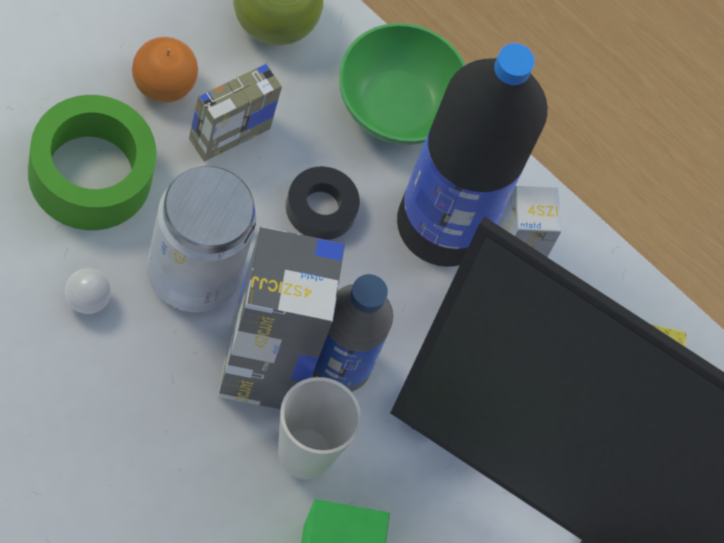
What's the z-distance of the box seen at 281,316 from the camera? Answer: 7.0 feet.
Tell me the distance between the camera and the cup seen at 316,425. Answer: 7.5 feet.
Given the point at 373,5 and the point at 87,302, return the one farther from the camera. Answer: The point at 373,5.
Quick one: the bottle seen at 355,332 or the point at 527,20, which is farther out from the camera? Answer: The point at 527,20.
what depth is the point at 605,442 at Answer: 6.7 feet.
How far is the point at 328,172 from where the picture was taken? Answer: 7.8 feet.
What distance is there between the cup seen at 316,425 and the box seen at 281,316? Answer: 0.6 feet.
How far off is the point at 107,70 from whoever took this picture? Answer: 7.9 feet.
